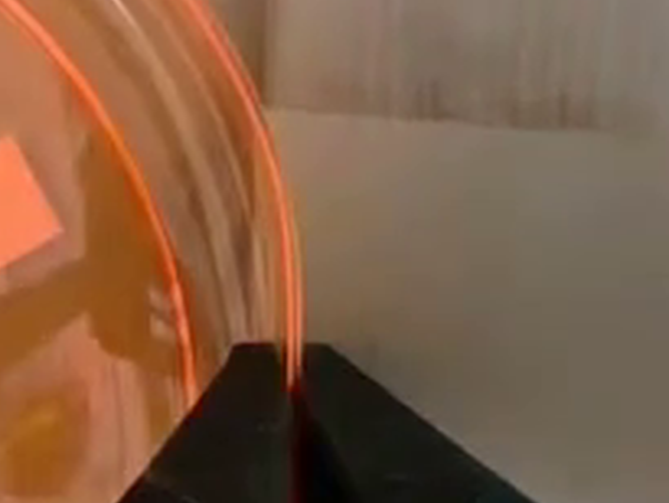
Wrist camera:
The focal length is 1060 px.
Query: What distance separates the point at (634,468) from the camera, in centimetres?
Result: 10.4
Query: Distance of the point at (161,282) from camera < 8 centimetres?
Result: no
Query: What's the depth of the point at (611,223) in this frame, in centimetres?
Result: 9.9
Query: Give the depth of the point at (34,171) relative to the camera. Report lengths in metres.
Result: 0.114
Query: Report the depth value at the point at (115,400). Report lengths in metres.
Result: 0.119
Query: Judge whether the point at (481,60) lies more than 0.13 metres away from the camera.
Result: no
